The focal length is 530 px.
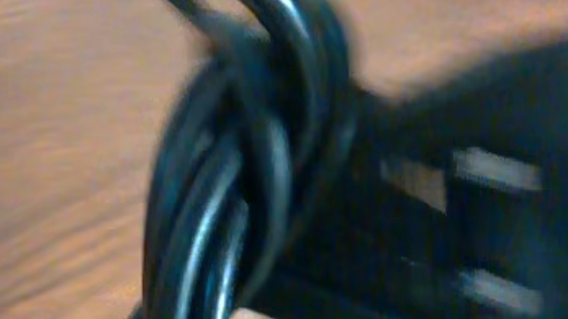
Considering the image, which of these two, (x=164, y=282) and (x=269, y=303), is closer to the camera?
(x=164, y=282)

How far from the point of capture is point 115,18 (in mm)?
355

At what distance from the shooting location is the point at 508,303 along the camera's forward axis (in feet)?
0.33

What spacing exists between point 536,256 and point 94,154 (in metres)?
0.27

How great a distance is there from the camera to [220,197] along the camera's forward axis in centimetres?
8.5

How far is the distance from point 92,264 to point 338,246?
21.6cm

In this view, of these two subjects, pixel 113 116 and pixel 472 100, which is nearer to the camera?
pixel 472 100

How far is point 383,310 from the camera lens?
110 mm

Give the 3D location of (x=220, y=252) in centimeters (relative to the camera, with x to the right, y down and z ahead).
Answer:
(-1.0, 1.5, 8.3)

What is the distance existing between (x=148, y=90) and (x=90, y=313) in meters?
0.15

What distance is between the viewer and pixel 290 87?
3.73 inches

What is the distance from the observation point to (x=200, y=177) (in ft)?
0.28

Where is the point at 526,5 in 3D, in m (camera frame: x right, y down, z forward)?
(0.220, -0.142, 0.542)

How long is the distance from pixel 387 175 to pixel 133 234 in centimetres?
22.7

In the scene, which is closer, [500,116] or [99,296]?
[500,116]

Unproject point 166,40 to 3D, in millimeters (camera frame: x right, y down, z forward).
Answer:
(-82, -83, 365)

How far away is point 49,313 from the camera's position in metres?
0.27

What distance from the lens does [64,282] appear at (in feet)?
0.91

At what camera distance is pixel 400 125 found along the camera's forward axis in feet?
0.34

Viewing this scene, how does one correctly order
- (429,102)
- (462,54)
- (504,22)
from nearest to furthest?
(429,102)
(462,54)
(504,22)

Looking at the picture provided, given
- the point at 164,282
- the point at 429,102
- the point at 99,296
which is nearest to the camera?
the point at 164,282

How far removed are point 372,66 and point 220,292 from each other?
0.37 m
